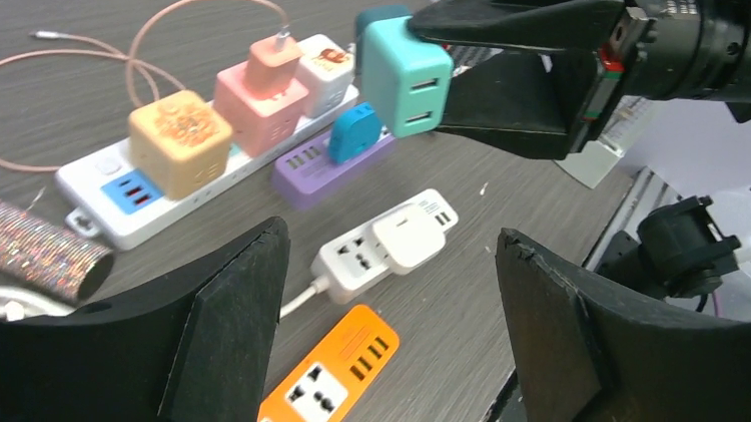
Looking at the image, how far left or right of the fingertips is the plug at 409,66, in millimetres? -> 6 mm right
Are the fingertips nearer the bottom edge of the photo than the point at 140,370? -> no
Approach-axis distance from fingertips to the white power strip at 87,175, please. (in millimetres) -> 137 mm
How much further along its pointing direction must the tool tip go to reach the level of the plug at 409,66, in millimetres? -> 59 mm
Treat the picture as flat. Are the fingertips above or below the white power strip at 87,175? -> below
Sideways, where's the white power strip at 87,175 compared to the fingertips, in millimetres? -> 240 mm left
